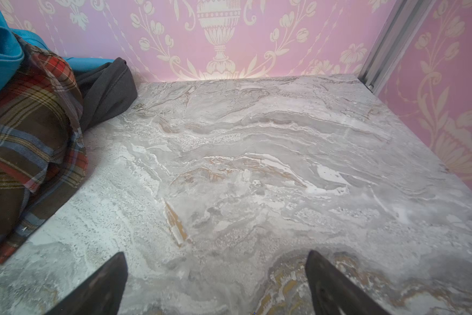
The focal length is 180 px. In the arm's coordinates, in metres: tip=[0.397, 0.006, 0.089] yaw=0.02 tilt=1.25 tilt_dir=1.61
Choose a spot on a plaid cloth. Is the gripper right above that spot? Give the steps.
Plaid cloth: pixel (22, 160)
Going straight down, the gripper lands at: (218, 295)
Offset right in the picture: about -0.193 m
Offset up in the picture: about 0.097 m
Picture right, in the arm's axes = (cos(yaw), sin(yaw)) = (cos(0.02), sin(0.02)) = (1.000, 0.020)
Picture up, in the arm's axes = (-sin(yaw), cos(yaw)) = (-0.020, 1.000)
Move = offset right * picture right + offset up * picture up = -0.193 * (1.000, 0.020) + 0.097 * (-0.020, 1.000) = (-0.195, 0.093) m
Goal = tip + move = (0.397, 0.006) + (-0.195, 0.093) = (0.202, 0.099) m
Distance to move = sqrt((-0.195)^2 + 0.093^2) = 0.216 m
Lined up (within 0.02 m)? 0.216 >= 0.02, so no
